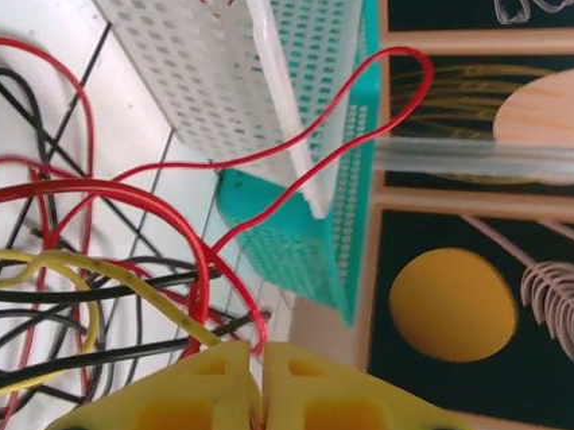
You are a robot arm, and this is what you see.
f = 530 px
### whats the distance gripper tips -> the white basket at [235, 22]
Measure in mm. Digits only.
157

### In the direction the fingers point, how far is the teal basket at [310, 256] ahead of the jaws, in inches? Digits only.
11.2

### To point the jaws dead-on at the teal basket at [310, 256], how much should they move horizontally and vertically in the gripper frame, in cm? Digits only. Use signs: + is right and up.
[+5.3, -17.7]

